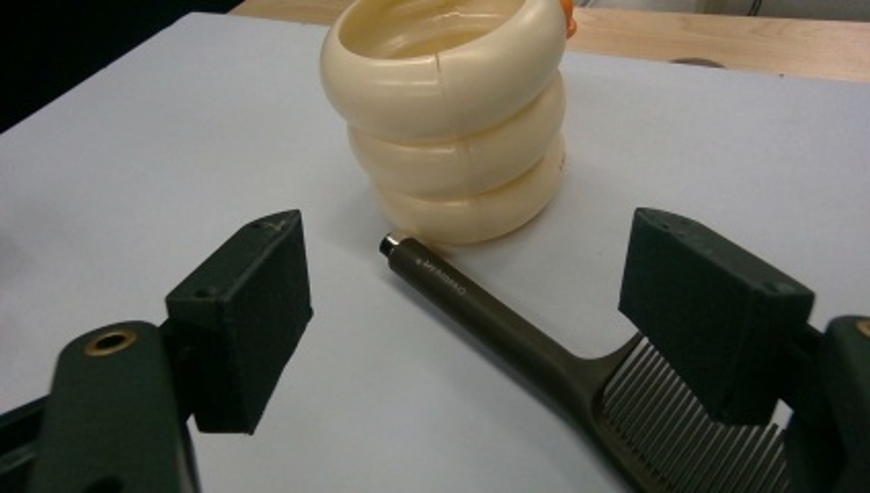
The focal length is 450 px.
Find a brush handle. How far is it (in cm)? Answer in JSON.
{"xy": [532, 354], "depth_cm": 17.1}
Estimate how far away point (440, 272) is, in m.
0.197
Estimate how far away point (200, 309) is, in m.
0.068
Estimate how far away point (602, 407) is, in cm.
15.7
